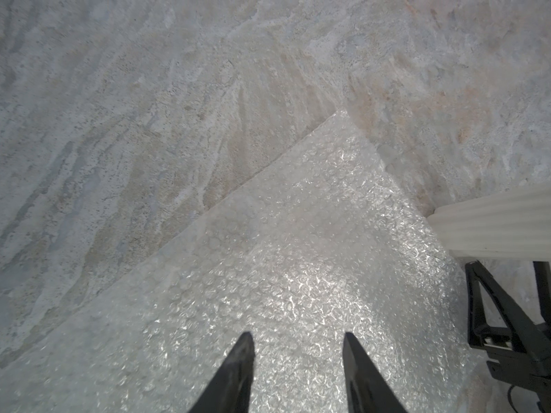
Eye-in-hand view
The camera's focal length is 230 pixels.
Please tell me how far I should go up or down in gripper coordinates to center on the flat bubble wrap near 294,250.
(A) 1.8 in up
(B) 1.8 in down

B

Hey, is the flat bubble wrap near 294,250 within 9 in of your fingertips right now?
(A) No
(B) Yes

B

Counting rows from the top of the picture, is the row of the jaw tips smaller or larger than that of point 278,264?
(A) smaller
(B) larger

B

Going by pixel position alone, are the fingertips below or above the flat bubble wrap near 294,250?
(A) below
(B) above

A

